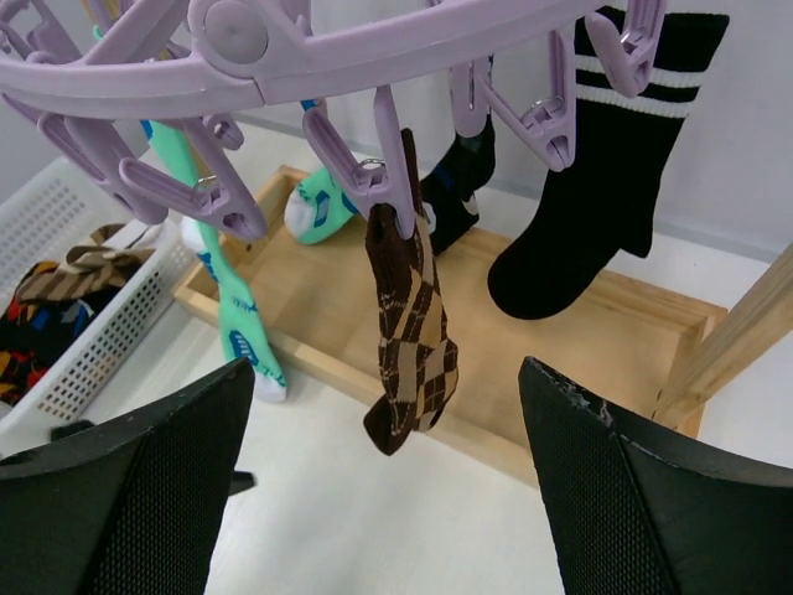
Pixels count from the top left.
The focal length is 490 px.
What is the lateral distance, with direction, from the gripper tips to the lilac plastic peg at pixel (x=623, y=61)? I need it in cm.
9.4 to the right
how much further forward from the jaw tips to the lilac plastic peg at pixel (x=623, y=61)
I need it in cm. Number only.
11.5
